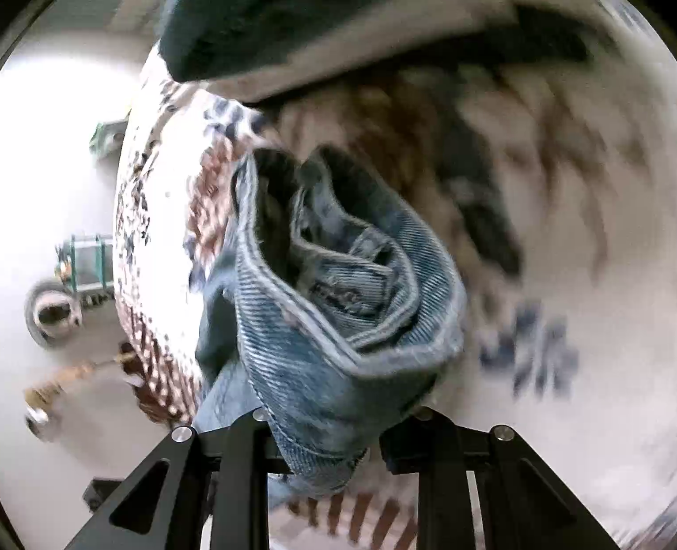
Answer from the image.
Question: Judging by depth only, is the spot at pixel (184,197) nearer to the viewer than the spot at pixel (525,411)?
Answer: No.

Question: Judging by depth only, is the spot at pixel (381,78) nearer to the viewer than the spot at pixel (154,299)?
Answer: Yes.

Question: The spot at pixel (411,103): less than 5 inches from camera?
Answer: No.

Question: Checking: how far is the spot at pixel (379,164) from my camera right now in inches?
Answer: 6.7

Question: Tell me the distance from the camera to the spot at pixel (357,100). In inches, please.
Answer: 6.8

